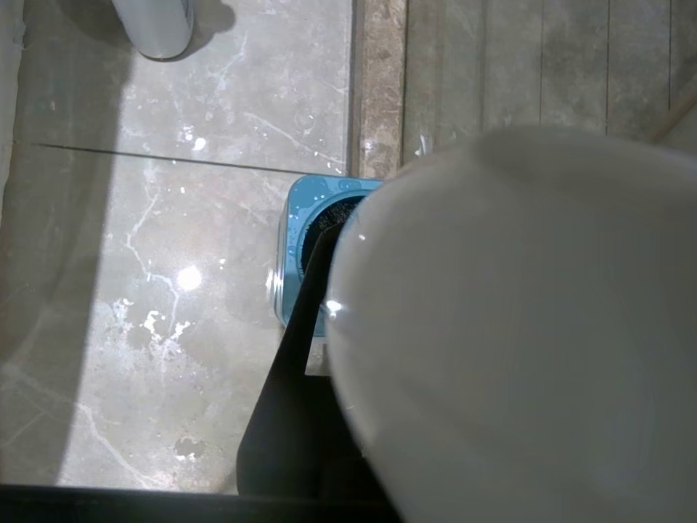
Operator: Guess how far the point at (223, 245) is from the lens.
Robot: 17.6 inches
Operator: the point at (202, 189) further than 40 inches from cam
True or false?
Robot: false
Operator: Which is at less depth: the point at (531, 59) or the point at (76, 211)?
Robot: the point at (76, 211)
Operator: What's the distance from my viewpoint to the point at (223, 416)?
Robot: 17.2 inches
